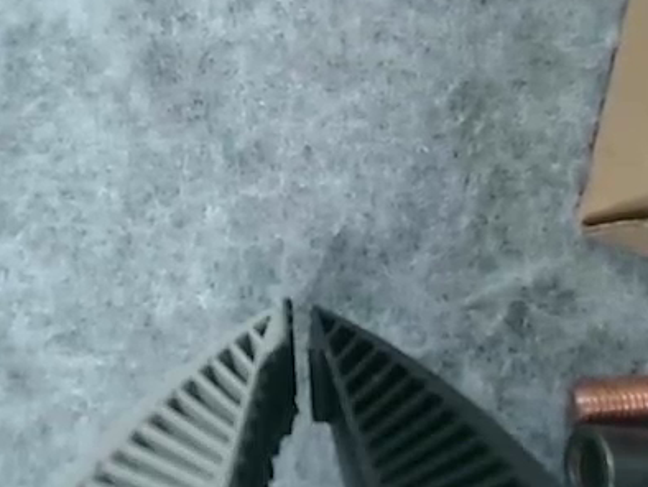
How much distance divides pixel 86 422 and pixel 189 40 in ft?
0.259

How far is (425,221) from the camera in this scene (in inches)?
6.08

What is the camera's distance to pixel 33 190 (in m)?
0.150

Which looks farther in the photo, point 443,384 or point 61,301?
point 61,301

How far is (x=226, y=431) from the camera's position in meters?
0.099

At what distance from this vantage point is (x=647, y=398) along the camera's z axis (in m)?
0.147

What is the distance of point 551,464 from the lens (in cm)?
15.0

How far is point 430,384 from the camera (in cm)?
10.6

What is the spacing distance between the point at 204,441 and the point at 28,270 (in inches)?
2.72

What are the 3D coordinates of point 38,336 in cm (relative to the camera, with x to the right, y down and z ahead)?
(-5.4, 1.8, 14.7)

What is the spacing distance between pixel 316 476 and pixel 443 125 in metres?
0.077

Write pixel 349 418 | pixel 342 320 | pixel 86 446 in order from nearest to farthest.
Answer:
1. pixel 349 418
2. pixel 342 320
3. pixel 86 446

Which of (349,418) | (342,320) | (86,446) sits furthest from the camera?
(86,446)

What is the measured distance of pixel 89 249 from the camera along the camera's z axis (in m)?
0.150

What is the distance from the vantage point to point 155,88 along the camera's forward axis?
0.155 m

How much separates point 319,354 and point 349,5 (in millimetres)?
81

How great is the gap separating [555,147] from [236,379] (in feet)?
0.295

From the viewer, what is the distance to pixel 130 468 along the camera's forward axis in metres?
0.094

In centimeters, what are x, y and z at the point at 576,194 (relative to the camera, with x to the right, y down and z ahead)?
(5.5, -1.1, 15.7)

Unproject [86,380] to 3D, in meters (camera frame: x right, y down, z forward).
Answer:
(-0.045, 0.026, 0.146)

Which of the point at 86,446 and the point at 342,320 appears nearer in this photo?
the point at 342,320

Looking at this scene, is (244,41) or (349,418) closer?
(349,418)

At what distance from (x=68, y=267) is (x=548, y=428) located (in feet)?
0.333
